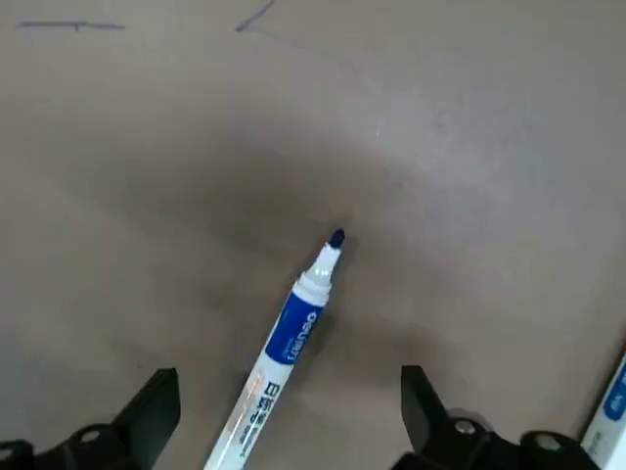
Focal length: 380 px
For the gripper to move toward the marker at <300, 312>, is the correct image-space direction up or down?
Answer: up
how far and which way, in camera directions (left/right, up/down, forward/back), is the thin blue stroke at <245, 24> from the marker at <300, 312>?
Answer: left by 2.1cm, up by 11.1cm, back by 0.5cm
